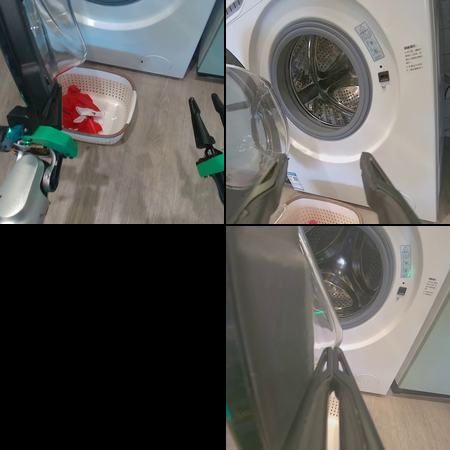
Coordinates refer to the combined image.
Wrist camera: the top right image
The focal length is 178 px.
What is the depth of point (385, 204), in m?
0.074
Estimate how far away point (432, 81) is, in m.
0.345
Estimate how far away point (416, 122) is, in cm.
40.1
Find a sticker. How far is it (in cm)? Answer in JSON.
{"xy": [370, 42], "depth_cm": 37.8}
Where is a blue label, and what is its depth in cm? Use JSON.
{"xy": [295, 180], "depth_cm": 81.8}
